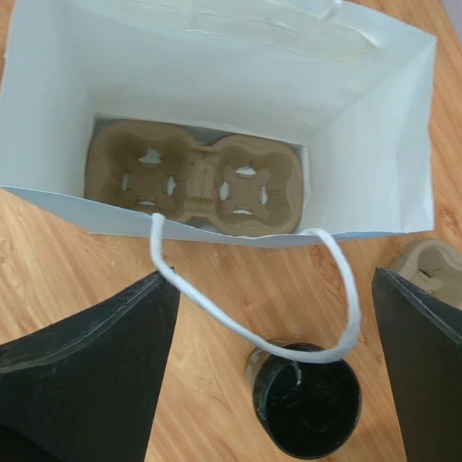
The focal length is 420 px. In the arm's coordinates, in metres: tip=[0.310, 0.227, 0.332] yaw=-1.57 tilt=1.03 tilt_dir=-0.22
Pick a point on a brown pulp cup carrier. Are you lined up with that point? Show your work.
Brown pulp cup carrier: at (162, 174)
Where the gripper would land if lowered vertically: (180, 276)
Error right in the image ≈ -0.023 m
Error up in the image ≈ 0.109 m
Image right, in the arm's axes = (cos(yaw), sin(yaw)) = (cos(-1.57), sin(-1.57)) = (0.001, -1.000)
Image up, in the arm's axes = (-sin(yaw), cos(yaw)) = (1.000, 0.001)
Move = error right × image right + error up × image up = -0.023 × (0.001, -1.000) + 0.109 × (1.000, 0.001) = (0.109, 0.023) m
Goal = tip + move = (0.310, 0.227) + (0.109, 0.023) = (0.419, 0.250) m
Distance to move = √(0.109² + 0.023²) = 0.111 m
Lined up (within 0.02 m)? 0.111 ≥ 0.02, so no
